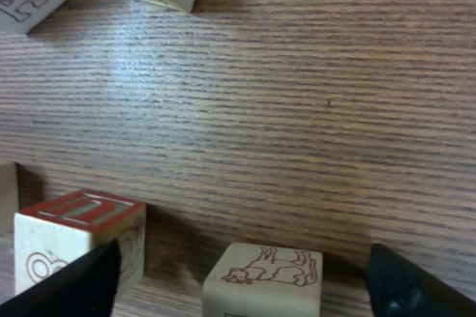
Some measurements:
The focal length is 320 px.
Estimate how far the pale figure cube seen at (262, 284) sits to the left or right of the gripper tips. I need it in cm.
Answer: Right by 0.5 centimetres.
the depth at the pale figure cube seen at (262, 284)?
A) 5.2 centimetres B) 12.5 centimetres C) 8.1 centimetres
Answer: C)
